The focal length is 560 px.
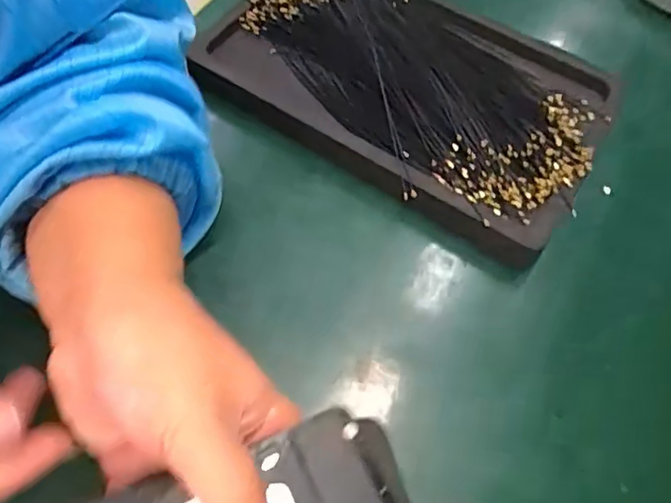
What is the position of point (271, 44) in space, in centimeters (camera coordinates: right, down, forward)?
(-4.3, -13.7, 36.4)

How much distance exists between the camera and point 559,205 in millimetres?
312

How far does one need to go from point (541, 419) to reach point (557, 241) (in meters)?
0.091

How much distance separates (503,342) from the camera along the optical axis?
287mm

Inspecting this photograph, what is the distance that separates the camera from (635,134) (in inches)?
14.83

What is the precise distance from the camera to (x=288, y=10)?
0.366 meters

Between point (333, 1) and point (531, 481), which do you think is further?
point (333, 1)

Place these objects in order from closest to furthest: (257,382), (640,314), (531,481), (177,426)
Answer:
(177,426)
(257,382)
(531,481)
(640,314)

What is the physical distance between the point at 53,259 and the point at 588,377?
25.1 cm

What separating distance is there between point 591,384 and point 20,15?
0.984 ft

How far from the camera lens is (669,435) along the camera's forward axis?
0.275 meters

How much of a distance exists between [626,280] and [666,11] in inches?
8.58

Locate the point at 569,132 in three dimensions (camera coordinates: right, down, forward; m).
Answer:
(0.134, -0.069, 0.328)

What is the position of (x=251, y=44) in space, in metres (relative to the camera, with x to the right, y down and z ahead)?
(-0.055, -0.135, 0.358)

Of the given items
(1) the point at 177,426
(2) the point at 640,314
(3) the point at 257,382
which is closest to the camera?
(1) the point at 177,426

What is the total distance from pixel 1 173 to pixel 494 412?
0.238m

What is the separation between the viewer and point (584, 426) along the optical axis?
0.900 ft

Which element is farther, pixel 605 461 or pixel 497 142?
pixel 497 142

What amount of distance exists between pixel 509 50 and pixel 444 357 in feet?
0.703

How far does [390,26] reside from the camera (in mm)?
377

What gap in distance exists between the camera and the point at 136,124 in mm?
215

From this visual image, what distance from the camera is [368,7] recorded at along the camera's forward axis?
37.9cm

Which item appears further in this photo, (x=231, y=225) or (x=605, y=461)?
(x=231, y=225)
